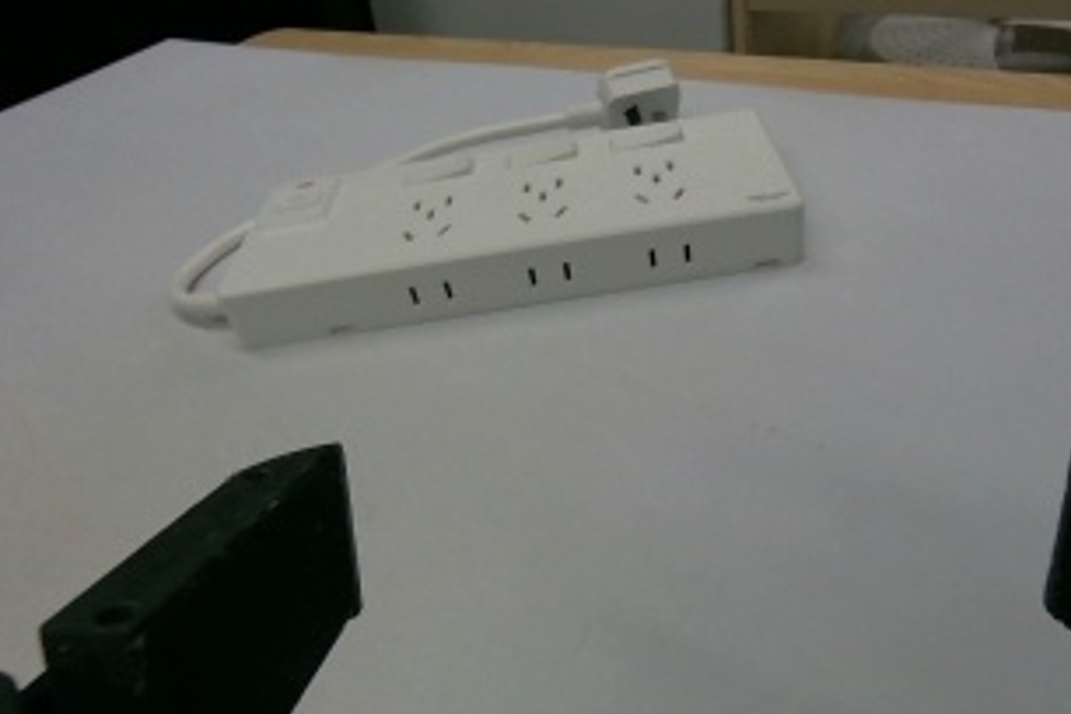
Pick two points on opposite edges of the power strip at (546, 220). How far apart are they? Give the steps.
Physical span ≈ 21.0 cm
Opposite edges: (227, 270), (791, 182)
Apparent span = √((791 - 227)² + (270 - 182)²) = 571 px
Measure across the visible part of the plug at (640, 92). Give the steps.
Physical span ≈ 3.5 cm
Opposite edges: (599, 99), (676, 87)
Apparent span = √((676 - 599)² + (99 - 87)²) = 78 px
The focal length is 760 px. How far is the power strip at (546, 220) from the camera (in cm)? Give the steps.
Distance = focal length × physical span / apparent span = 760 × 21.0 / 571 = 28.0 cm
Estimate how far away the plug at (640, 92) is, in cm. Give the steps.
Distance = focal length × physical span / apparent span = 760 × 3.5 / 78 = 34.1 cm
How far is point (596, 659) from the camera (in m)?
0.176
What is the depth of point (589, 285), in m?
0.278
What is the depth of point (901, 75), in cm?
44.3
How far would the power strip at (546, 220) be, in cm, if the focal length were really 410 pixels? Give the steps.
Distance = focal length × physical span / apparent span = 410 × 21.0 / 571 = 15.1 cm
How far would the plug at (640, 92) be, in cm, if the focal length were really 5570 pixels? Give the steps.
Distance = focal length × physical span / apparent span = 5570 × 3.5 / 78 = 249.9 cm
